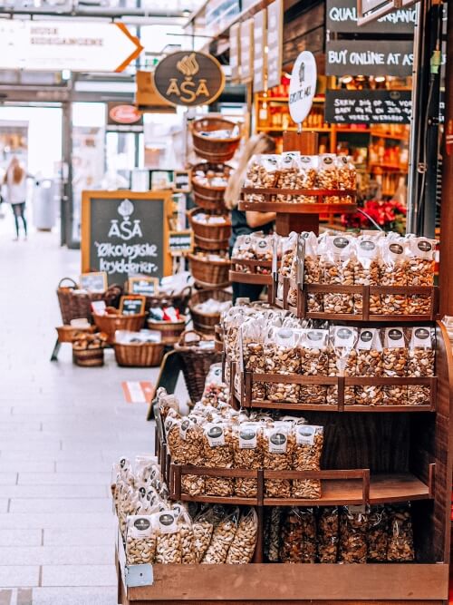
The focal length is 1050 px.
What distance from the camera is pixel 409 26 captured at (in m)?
6.68

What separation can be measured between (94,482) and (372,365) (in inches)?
106

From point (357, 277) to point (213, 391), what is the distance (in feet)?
5.34

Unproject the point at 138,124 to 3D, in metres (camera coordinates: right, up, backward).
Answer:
(-1.70, 3.43, -20.31)

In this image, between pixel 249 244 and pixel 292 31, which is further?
pixel 292 31

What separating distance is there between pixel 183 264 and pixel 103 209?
12.5 ft

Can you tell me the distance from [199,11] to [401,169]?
335cm

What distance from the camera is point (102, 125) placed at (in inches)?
816

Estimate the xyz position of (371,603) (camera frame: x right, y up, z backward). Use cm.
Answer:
(47, -97, -341)

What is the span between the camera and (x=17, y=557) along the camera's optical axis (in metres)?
4.60

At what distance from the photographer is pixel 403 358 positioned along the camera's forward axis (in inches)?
137

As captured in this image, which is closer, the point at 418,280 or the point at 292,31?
the point at 418,280

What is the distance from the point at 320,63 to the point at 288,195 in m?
6.67

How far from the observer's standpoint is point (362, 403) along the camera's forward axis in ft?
11.4

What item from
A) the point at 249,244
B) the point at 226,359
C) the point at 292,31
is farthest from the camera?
the point at 292,31

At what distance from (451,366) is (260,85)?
617cm

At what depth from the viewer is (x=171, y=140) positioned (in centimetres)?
1886

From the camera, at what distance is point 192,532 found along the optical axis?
3.38m

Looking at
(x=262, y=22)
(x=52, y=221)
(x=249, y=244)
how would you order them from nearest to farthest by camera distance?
(x=249, y=244) → (x=262, y=22) → (x=52, y=221)

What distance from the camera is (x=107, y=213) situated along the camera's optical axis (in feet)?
33.1

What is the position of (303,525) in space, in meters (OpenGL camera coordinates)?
(0.26, -0.76, -3.57)

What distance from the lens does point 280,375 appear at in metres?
3.45

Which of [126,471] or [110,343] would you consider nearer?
[126,471]
